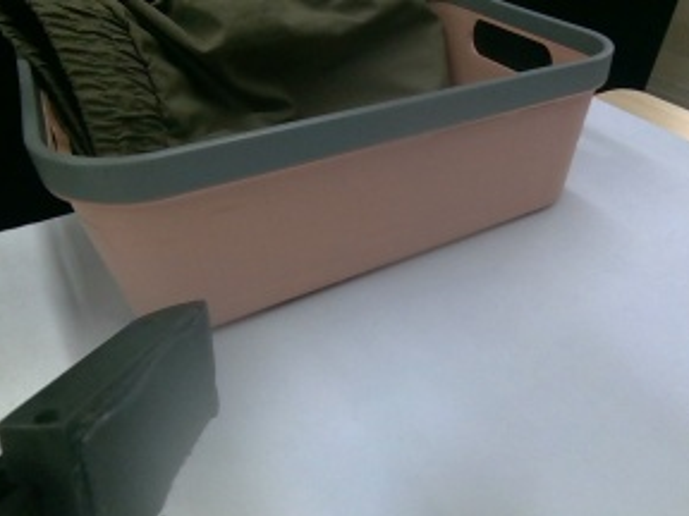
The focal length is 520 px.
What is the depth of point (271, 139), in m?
0.183
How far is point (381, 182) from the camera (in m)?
0.227
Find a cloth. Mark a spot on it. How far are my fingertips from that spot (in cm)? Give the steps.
Where the fingertips would meet: at (449, 316), depth ≈ 11.2 cm
Cloth: at (168, 72), depth ≈ 28.6 cm
Forward = object depth - fingertip depth = 28.6 - 11.2 = 17.4 cm
Right of the fingertips ≈ -14.1 cm
Down from the fingertips ≈ -12.5 cm
Straight-line distance = sqrt(forward^2 + right^2 + down^2) = sqrt(17.4^2 + (-14.1)^2 + (-12.5)^2) = 25.6 cm
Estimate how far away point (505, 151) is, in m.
0.256
